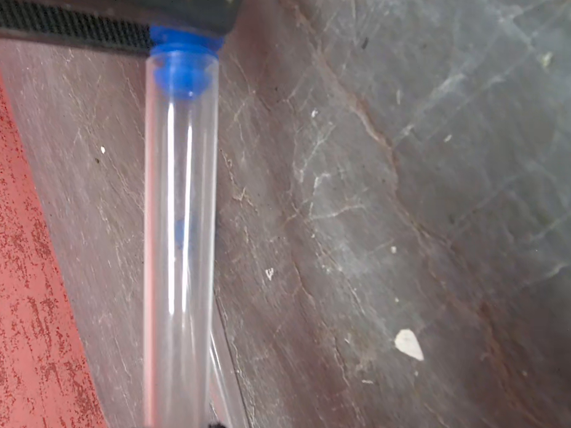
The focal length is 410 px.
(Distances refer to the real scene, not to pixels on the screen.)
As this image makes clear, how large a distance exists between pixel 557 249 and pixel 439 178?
0.028 metres

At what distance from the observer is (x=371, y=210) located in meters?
0.139

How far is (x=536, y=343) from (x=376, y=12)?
87 millimetres

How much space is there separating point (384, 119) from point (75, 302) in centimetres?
46.0

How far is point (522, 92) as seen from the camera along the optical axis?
10.6 cm

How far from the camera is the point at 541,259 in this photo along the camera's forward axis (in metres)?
0.111

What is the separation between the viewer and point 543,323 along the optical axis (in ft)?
0.374

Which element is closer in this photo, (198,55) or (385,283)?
(198,55)

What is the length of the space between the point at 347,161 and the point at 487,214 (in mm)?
41

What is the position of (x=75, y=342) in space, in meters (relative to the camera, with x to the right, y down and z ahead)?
(-0.283, 0.166, 0.513)

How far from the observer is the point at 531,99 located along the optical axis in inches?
4.13

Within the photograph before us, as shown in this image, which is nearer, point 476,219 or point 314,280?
point 476,219

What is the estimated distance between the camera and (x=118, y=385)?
0.399m

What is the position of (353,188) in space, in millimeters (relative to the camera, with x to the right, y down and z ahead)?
(20, -8, 142)

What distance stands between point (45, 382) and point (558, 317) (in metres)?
0.544

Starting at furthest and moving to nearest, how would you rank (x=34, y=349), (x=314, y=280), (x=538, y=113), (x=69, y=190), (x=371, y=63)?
(x=34, y=349), (x=69, y=190), (x=314, y=280), (x=371, y=63), (x=538, y=113)

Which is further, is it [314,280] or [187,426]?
[314,280]

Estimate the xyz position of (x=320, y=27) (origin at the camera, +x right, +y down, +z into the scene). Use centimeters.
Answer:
(0.9, -5.4, 13.7)

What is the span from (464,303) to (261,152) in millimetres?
84

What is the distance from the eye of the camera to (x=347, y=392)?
0.164 m

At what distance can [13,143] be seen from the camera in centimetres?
52.8

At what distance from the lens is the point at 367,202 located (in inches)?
5.49

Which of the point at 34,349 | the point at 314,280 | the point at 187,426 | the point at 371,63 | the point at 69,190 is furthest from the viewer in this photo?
the point at 34,349
